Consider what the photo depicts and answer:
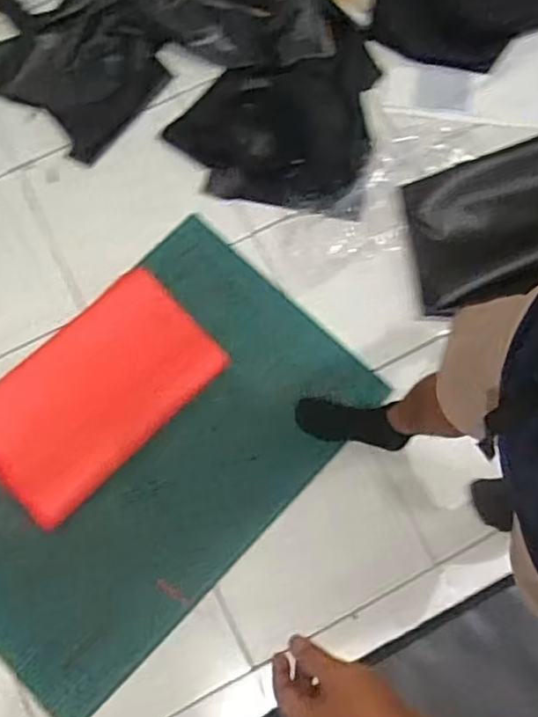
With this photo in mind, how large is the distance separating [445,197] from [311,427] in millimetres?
582

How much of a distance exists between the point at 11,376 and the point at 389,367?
76.9 centimetres

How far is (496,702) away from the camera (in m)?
1.098

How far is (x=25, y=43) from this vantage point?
1.640 m

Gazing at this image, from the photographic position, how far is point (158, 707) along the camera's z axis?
1.245 m

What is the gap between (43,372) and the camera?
1393 mm

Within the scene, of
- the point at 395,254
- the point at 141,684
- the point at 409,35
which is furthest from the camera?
the point at 409,35

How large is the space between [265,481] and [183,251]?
0.536 m

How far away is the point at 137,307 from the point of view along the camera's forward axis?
1.449 meters

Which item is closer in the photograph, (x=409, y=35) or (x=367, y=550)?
(x=367, y=550)

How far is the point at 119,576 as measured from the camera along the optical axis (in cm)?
130.1

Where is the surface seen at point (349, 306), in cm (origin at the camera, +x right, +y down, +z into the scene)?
(17.3, -11.0, 141.2)

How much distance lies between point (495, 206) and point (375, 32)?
519 mm

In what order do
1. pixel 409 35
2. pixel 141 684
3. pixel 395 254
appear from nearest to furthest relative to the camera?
pixel 141 684 → pixel 395 254 → pixel 409 35

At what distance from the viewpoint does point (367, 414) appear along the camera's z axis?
51.67 inches

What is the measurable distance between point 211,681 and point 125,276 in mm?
844

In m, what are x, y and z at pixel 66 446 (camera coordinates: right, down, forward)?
(-0.398, 0.176, 1.363)

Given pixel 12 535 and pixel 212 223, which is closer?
pixel 12 535

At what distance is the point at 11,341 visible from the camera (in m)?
1.467

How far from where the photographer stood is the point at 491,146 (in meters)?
1.460

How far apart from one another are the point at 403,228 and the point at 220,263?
403 millimetres

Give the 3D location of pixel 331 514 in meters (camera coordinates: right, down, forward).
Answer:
(0.126, 0.311, 1.311)

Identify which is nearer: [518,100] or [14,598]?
[14,598]
